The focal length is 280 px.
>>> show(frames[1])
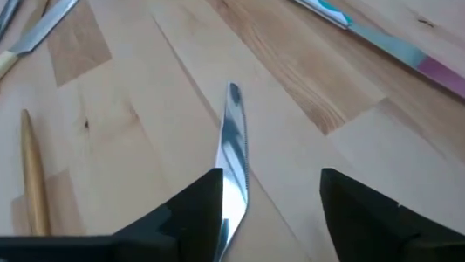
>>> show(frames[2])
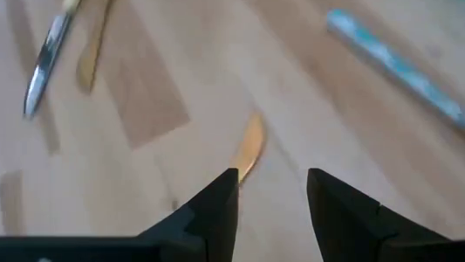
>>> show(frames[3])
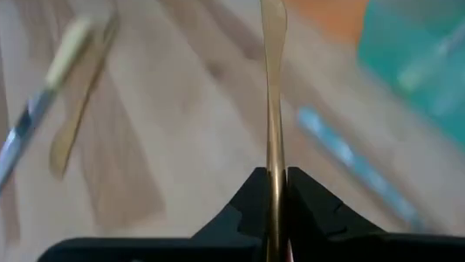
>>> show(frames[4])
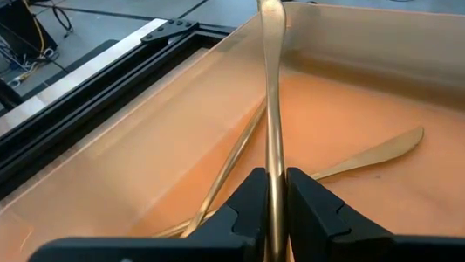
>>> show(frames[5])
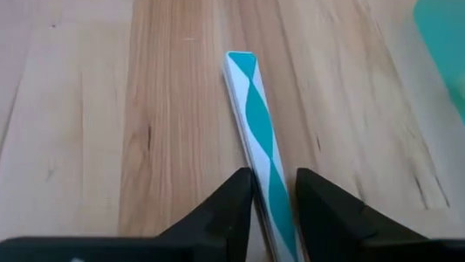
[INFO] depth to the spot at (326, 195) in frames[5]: 7.9 cm
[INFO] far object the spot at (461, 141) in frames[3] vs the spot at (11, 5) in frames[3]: the spot at (11, 5) in frames[3]
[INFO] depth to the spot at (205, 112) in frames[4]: 23.6 cm
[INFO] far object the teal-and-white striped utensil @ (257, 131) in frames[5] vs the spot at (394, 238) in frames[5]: the teal-and-white striped utensil @ (257, 131) in frames[5]
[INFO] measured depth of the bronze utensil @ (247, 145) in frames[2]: 19.9 cm
